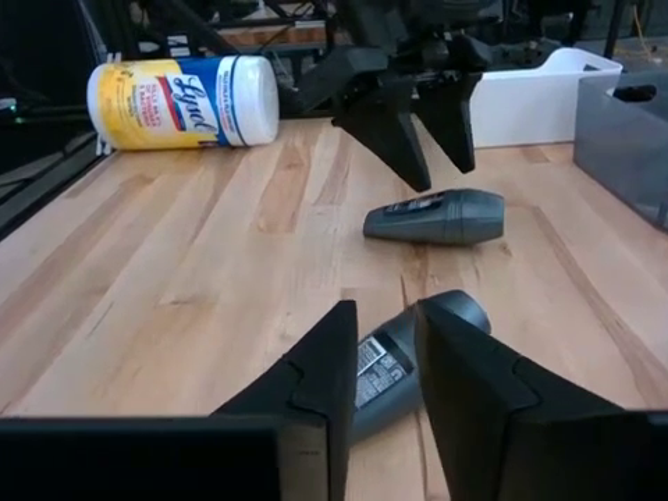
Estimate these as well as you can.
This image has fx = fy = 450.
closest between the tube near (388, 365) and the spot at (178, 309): tube near (388, 365)
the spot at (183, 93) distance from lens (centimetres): 53
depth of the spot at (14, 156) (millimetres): 2976
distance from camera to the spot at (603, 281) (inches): 12
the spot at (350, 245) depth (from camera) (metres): 0.37
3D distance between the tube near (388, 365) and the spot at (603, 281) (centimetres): 19
